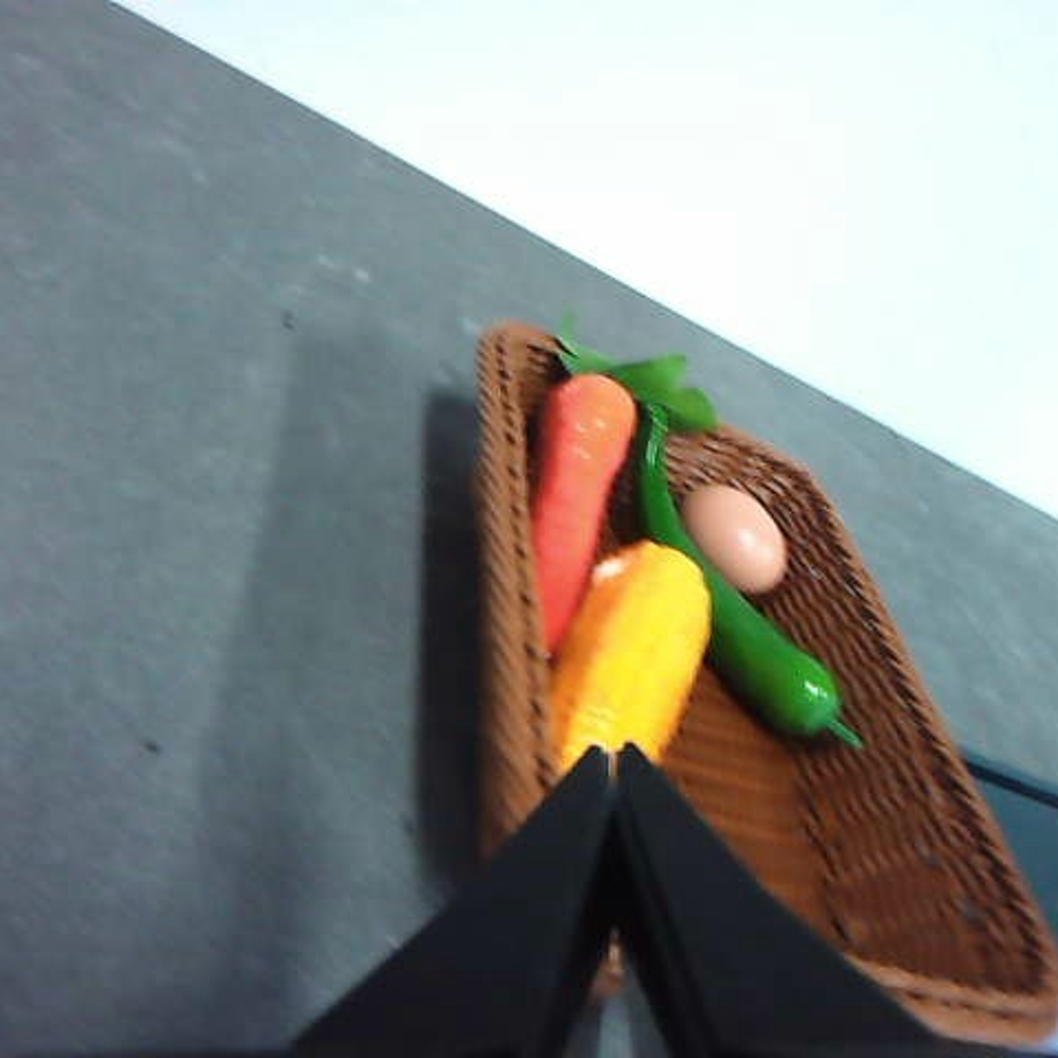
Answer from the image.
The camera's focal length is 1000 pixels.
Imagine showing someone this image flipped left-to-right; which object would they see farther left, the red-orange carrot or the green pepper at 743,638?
the green pepper

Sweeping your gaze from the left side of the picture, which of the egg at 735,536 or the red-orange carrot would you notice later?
the egg

